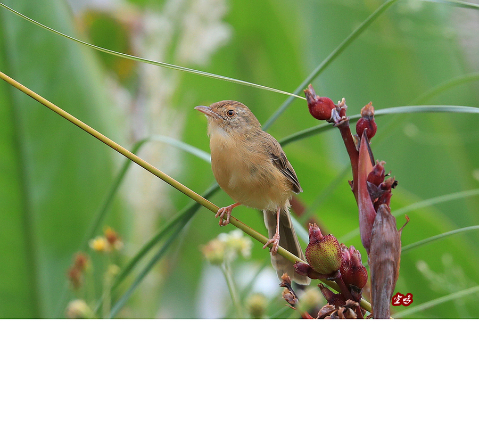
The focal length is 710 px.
<question>Estimate how far from the lens the dried brown leaf sheath at pixel (383,261) is.
Options: 30.6 centimetres | 53.8 centimetres | 9.9 centimetres | 17.4 centimetres</question>
<answer>30.6 centimetres</answer>
<question>How far away from the viewer does the red seed pod at pixel (323,252) sit?
Options: 15.8 centimetres | 8.1 centimetres | 30.9 centimetres</question>
<answer>30.9 centimetres</answer>
<question>Check whether the distance from the camera to point (388,251) is below 50 centimetres.
Options: Yes | No</question>
<answer>Yes</answer>
